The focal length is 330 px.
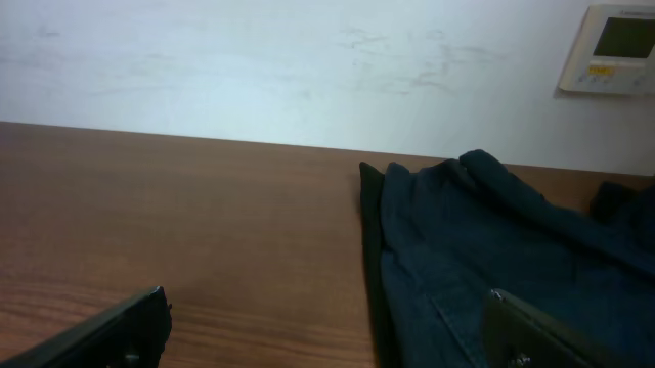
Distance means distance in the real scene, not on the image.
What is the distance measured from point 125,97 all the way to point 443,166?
57.7cm

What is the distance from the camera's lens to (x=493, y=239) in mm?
384

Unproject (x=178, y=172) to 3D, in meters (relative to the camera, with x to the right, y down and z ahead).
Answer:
(-0.230, -0.017, 0.522)

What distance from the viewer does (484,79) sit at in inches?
21.50

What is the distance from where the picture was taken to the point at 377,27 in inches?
20.58

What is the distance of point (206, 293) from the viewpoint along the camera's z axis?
1.034 ft

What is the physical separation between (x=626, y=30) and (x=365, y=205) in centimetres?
46.5

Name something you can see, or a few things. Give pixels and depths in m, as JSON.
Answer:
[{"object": "white control panel", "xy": [614, 46], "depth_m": 0.495}, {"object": "table", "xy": [328, 332], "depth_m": 0.284}]

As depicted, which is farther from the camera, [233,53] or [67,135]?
[67,135]

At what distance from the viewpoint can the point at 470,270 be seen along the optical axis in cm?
32.9

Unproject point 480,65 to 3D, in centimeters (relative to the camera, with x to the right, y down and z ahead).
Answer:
(25.4, -19.1, 53.7)

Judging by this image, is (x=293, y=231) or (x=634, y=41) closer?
(x=293, y=231)

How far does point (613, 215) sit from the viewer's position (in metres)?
0.440

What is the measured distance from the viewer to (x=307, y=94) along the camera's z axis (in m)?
0.585

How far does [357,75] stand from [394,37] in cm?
8.2

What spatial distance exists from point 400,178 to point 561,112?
316mm

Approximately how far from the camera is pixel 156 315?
0.288 ft

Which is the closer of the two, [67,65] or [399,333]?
[399,333]
